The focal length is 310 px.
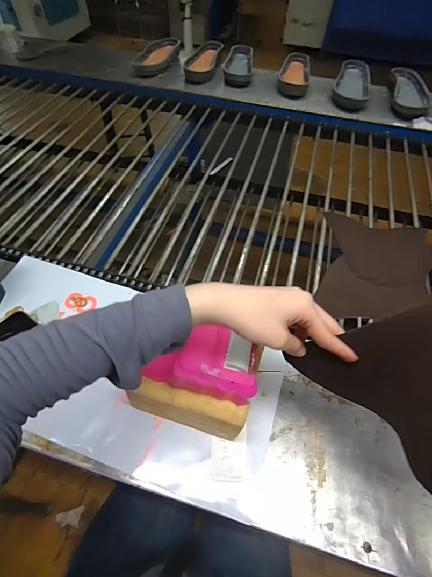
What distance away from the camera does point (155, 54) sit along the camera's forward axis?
116.8cm

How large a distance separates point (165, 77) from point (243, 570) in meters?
1.432

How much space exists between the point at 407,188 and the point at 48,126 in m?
1.145

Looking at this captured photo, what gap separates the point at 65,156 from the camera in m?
0.970

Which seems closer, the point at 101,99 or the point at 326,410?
the point at 326,410

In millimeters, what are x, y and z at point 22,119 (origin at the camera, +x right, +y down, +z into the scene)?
(-664, -579, 1053)

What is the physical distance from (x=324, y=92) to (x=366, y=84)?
13.9 cm

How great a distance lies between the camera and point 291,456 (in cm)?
45.8

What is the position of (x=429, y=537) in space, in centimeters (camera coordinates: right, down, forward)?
(28.3, 33.1, 40.6)

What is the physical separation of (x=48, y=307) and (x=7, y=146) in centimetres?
72.0

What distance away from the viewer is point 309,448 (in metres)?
0.462

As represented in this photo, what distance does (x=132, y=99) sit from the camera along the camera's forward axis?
3.565ft

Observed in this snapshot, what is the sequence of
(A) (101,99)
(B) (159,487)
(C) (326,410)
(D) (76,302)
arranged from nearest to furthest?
(B) (159,487), (C) (326,410), (D) (76,302), (A) (101,99)

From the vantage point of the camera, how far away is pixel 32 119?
3.448 feet

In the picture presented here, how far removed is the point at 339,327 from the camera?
0.995 ft

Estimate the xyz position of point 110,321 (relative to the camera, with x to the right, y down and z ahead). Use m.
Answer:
(-0.092, 0.029, 0.268)

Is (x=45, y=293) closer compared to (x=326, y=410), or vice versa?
(x=326, y=410)

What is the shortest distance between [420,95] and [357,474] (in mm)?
1192

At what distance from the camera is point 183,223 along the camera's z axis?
75.2cm

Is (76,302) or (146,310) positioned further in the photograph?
(76,302)

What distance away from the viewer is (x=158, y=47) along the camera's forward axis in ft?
3.893

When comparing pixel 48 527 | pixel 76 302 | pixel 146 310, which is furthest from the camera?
pixel 48 527

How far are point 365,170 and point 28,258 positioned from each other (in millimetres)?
909
